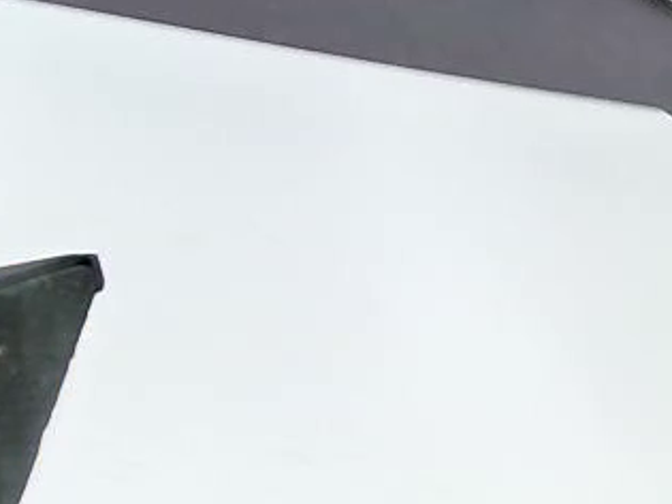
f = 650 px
the surface at column 24, row 240 depth (from camera):
26 cm
the surface at column 216, row 483 observed depth:
21 cm
the surface at column 252, row 327 depth:
26 cm
depth of the surface at column 321, row 479:
22 cm
nearest pick (the surface at column 276, row 415, the surface at column 5, row 321):
the surface at column 5, row 321
